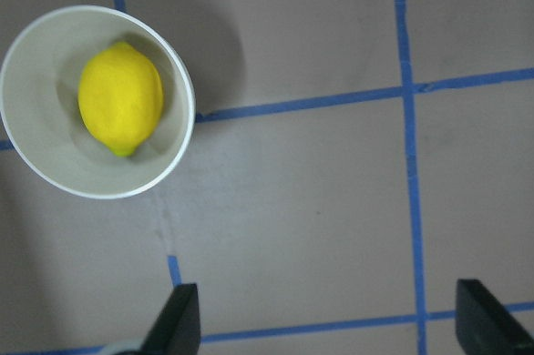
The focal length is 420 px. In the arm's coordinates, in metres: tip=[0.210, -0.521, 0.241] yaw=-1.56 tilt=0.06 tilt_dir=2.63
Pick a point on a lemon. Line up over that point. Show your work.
Lemon: pixel (120, 97)
Going straight down, the gripper lands at: (314, 156)
Error right in the image ≈ -0.153 m
Error up in the image ≈ 0.063 m
Image right, in the arm's axes = (cos(yaw), sin(yaw)) = (cos(-1.56), sin(-1.56)) = (0.011, -1.000)
Image up, in the arm's axes = (-sin(yaw), cos(yaw)) = (1.000, 0.011)
Move = error right × image right + error up × image up = -0.153 × (0.011, -1.000) + 0.063 × (1.000, 0.011) = (0.061, 0.154) m
New position = tip + move = (0.210, -0.521) + (0.061, 0.154) = (0.271, -0.367) m
Length of the move = √(0.061² + 0.154²) = 0.166 m
Lined up before the move (within 0.02 m)? 0.166 ≥ 0.02, so no
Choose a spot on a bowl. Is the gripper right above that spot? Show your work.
Bowl: pixel (47, 56)
Going straight down, the gripper lands at: (314, 156)
Error right in the image ≈ -0.214 m
Error up in the image ≈ 0.096 m
Image right, in the arm's axes = (cos(yaw), sin(yaw)) = (cos(-1.56), sin(-1.56)) = (0.011, -1.000)
Image up, in the arm's axes = (-sin(yaw), cos(yaw)) = (1.000, 0.011)
Move = error right × image right + error up × image up = -0.214 × (0.011, -1.000) + 0.096 × (1.000, 0.011) = (0.094, 0.215) m
New position = tip + move = (0.210, -0.521) + (0.094, 0.215) = (0.304, -0.306) m
Length of the move = √(0.094² + 0.215²) = 0.235 m
Lined up (within 0.02 m)? 0.235 ≥ 0.02, so no
